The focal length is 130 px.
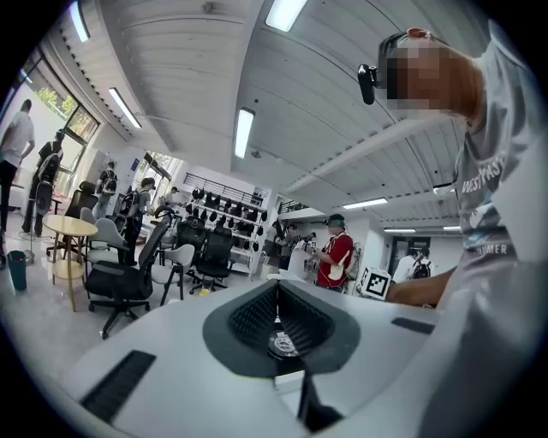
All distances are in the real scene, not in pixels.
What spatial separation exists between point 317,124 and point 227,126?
5.093 feet

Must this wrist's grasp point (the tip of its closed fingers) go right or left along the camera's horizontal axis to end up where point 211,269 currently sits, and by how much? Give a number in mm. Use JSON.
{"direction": "left", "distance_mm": 1032}

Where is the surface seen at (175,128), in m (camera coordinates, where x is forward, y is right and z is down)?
(2.103, -2.223, -2.003)

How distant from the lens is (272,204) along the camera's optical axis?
3908mm

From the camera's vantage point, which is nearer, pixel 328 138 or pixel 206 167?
pixel 328 138

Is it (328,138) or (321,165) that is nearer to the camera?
(328,138)

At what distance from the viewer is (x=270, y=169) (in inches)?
129.55

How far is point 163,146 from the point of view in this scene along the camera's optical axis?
2.606 m

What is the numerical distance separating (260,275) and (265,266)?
39.3 centimetres

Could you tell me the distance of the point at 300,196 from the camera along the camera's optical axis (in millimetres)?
4320

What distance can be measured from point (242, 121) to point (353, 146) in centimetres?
173.3

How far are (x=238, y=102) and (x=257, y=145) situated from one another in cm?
107.0

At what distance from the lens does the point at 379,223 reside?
4.499 m

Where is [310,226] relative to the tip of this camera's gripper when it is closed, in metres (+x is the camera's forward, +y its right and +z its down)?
(5.907, 1.629, 0.319)

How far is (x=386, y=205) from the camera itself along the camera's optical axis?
3.132m

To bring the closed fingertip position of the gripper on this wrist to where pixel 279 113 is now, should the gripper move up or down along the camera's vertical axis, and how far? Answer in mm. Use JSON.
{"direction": "up", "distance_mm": 1584}

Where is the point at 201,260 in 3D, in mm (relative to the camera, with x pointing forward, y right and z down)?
(2082, -1335, 758)

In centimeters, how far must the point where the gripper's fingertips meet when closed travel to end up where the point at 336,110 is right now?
201.8

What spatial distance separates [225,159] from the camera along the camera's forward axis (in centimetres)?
317.9

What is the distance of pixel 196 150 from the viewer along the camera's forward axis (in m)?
2.898

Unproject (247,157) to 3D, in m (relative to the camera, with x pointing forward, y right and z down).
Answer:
(2.961, -0.708, -1.491)

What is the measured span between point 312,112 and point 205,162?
10.458 feet

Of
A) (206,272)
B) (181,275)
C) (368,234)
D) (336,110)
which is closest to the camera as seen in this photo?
(181,275)

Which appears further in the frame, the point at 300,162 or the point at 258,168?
the point at 258,168

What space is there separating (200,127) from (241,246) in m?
2.829

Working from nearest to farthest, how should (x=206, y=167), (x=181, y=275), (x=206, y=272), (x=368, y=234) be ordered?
(x=181, y=275), (x=206, y=272), (x=206, y=167), (x=368, y=234)

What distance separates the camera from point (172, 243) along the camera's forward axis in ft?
6.359
